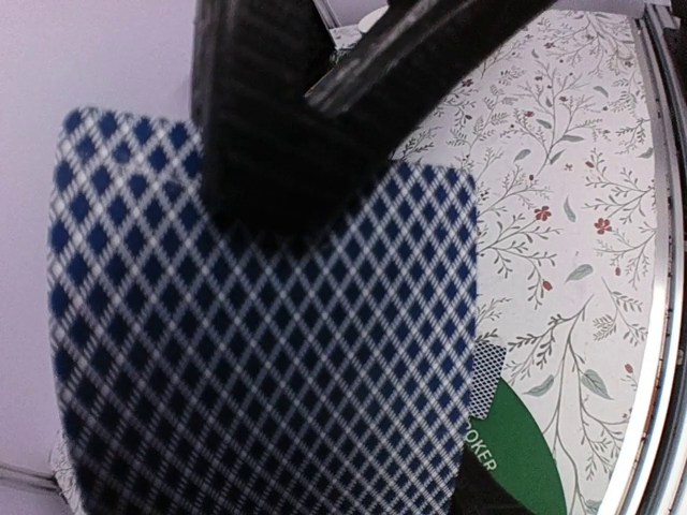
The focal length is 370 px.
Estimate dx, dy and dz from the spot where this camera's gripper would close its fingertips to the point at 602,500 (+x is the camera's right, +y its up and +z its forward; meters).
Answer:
(0.193, -0.131, 0.085)

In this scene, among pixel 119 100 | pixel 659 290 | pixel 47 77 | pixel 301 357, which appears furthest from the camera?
pixel 119 100

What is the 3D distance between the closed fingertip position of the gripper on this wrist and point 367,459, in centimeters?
4.2

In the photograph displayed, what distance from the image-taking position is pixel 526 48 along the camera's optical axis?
0.46 meters

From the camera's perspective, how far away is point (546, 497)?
0.20 m

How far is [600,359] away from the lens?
0.768 ft

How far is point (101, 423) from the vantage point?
3.8 centimetres

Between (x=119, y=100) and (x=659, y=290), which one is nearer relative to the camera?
(x=659, y=290)

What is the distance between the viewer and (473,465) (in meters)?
0.07

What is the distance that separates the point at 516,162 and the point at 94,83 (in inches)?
24.21

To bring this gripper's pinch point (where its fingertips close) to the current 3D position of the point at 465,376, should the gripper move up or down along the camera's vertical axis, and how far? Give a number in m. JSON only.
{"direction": "up", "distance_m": 0.029}

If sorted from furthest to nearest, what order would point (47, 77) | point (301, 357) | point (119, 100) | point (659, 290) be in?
point (119, 100) > point (47, 77) > point (659, 290) > point (301, 357)

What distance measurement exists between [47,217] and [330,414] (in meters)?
0.59

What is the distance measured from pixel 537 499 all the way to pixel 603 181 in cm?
30.3

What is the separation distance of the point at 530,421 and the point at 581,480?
6.6cm

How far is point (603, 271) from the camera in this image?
267 mm

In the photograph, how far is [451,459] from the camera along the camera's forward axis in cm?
6.2

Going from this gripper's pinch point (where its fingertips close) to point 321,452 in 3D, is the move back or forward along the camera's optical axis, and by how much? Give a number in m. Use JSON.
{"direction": "back", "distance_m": 0.040}

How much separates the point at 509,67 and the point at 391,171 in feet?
1.75

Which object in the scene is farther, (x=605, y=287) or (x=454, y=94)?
(x=454, y=94)

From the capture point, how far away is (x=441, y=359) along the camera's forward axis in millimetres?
60

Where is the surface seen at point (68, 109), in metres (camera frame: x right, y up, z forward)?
(-0.419, 0.220, 0.425)

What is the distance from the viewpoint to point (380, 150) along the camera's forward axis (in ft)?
0.15

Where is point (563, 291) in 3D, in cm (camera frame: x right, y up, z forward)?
(19.3, -3.3, 27.7)

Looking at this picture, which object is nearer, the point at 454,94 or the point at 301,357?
the point at 301,357

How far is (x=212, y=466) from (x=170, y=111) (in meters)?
0.66

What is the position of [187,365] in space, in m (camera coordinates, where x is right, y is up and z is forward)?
(-0.021, -0.015, 0.045)
